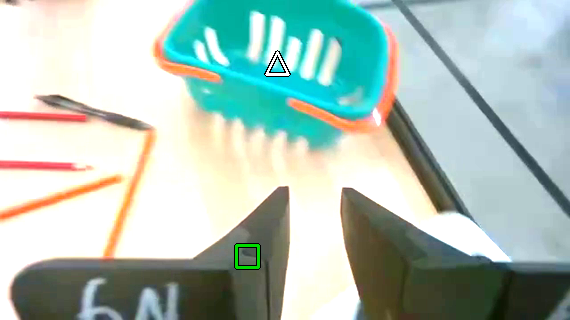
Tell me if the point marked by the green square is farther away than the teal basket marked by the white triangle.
nope
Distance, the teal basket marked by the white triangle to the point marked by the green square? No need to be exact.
37 cm
